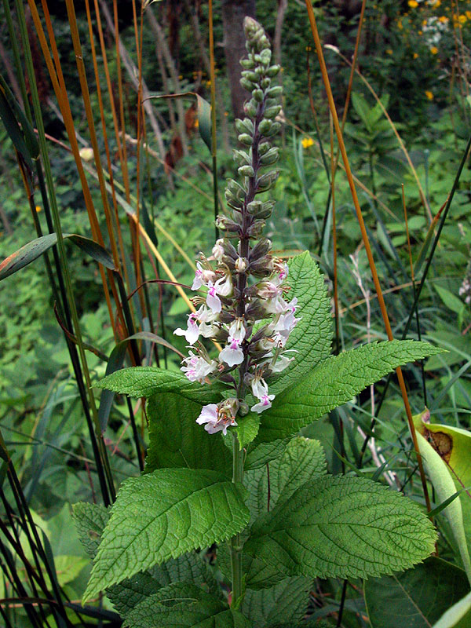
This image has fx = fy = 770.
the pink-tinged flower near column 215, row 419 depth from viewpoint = 33.0 centimeters
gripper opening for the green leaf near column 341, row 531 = 4.3 centimeters
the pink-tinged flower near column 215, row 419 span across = 1.2 centimeters
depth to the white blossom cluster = 32.1 centimeters
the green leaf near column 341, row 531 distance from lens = 32.6 centimeters
